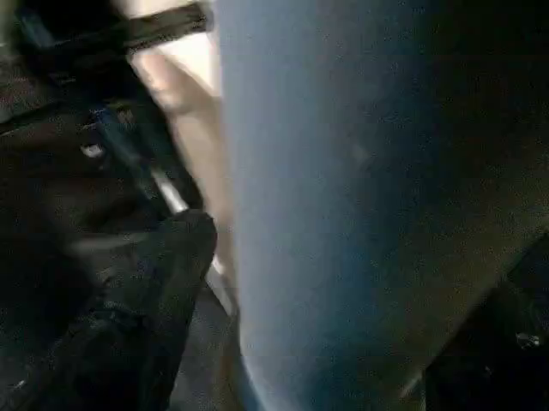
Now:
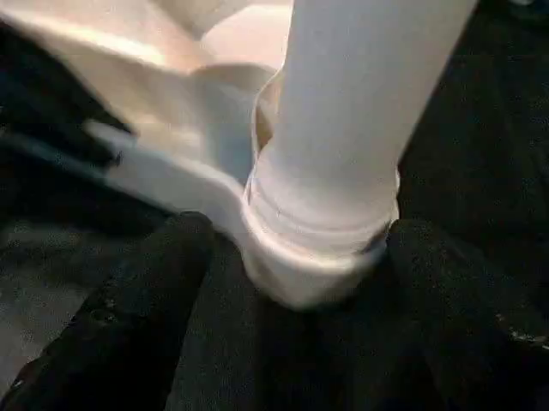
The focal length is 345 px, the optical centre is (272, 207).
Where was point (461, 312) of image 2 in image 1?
on the gripper
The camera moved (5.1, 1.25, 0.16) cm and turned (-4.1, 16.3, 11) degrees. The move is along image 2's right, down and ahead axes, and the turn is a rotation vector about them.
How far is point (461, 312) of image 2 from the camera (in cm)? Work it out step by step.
Same point in image 1: it moves with the camera, so can't triangulate
Estimated depth ≈ 6.9 cm
